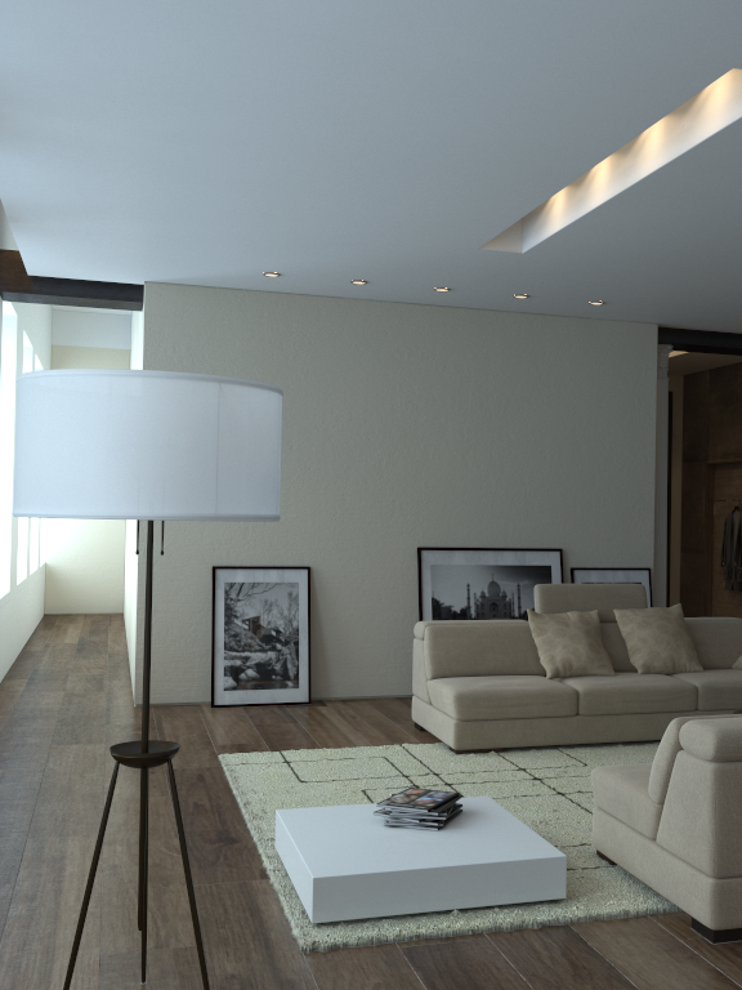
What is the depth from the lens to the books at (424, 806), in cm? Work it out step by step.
Edge pixels: (376, 807), (462, 807)
Actual size across the view ≈ 33.9 cm
Apparent size = 462 - 376 = 86 px
Focal length ≈ 1140 px
Depth = focal length × actual size / apparent size = 1140 × 33.9 / 86 = 449.4 cm
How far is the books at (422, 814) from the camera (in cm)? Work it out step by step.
Edge pixels: (384, 816), (462, 809)
Actual size across the view ≈ 30.7 cm
Apparent size = √((462 - 384)² + (816 - 809)²) = 78 px
Depth = focal length × actual size / apparent size = 1140 × 30.7 / 78 = 448.7 cm
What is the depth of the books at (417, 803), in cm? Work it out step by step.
Edge pixels: (387, 805), (454, 802)
Actual size across the view ≈ 26.2 cm
Apparent size = √((454 - 387)² + (805 - 802)²) = 67 px
Depth = focal length × actual size / apparent size = 1140 × 26.2 / 67 = 445.8 cm
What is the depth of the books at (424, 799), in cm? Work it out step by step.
Edge pixels: (380, 801), (455, 802)
Actual size across the view ≈ 29.4 cm
Apparent size = √((455 - 380)² + (802 - 801)²) = 75 px
Depth = focal length × actual size / apparent size = 1140 × 29.4 / 75 = 446.9 cm
